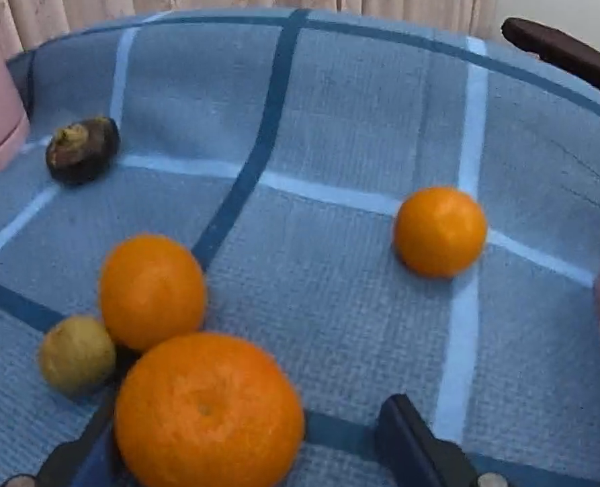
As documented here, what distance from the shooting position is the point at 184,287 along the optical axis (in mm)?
123

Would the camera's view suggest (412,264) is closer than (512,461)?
No

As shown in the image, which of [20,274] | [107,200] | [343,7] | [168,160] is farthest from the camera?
[343,7]

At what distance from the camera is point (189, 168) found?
8.04 inches

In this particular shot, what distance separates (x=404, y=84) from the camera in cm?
20.3

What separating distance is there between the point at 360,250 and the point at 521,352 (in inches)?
3.01

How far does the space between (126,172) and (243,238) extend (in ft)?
0.284

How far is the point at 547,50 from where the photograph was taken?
4.660 ft

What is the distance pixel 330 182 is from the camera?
195mm

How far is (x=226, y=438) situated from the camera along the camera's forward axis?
0.081m

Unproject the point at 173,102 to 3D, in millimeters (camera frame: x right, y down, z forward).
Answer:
(-72, -85, 224)

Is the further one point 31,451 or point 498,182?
point 498,182

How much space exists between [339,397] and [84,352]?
79 millimetres

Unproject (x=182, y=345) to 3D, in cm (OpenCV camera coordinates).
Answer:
(-2.9, 2.5, 9.7)

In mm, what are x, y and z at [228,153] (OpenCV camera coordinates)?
(-36, -47, 208)

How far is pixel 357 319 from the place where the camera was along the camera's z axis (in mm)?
143

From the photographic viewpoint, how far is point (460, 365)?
5.13 inches

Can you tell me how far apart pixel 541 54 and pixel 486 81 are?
177.4cm

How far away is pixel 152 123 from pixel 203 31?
0.216 feet

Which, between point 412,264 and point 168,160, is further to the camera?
point 168,160

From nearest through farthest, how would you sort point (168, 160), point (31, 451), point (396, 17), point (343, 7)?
point (31, 451), point (168, 160), point (343, 7), point (396, 17)

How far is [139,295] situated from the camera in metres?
0.116

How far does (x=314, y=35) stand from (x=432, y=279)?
148 mm
